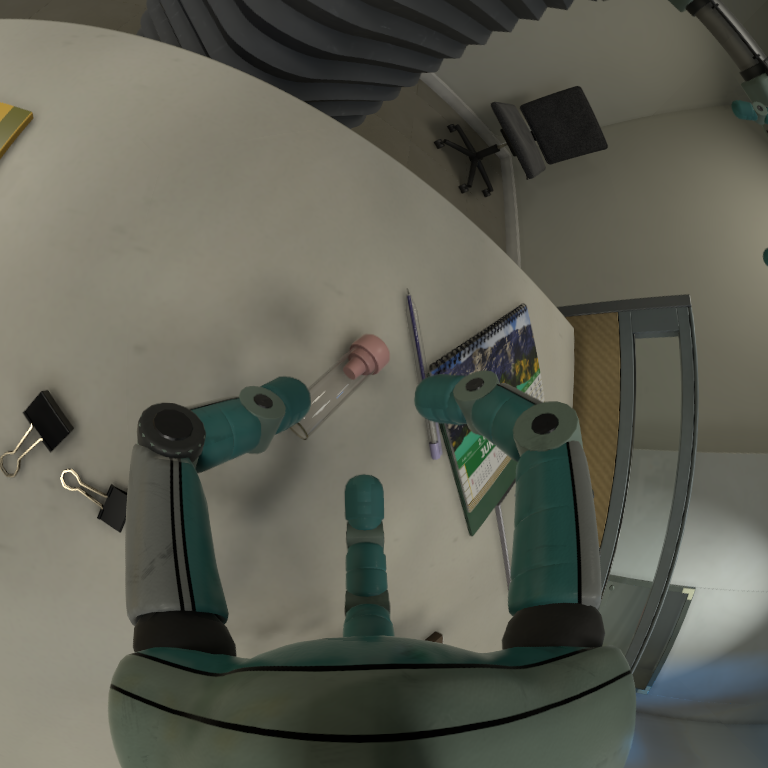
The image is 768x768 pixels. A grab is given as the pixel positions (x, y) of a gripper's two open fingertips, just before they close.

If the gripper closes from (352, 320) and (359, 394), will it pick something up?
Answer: Yes

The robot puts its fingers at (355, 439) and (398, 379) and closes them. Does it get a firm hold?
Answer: No

